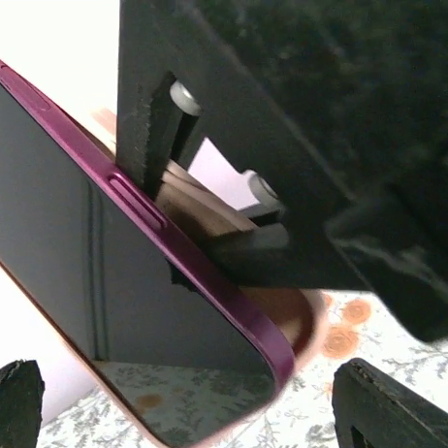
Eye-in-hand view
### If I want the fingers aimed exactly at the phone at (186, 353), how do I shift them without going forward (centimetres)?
0.0 right, 0.4 up

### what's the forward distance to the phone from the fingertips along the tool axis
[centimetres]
0.6

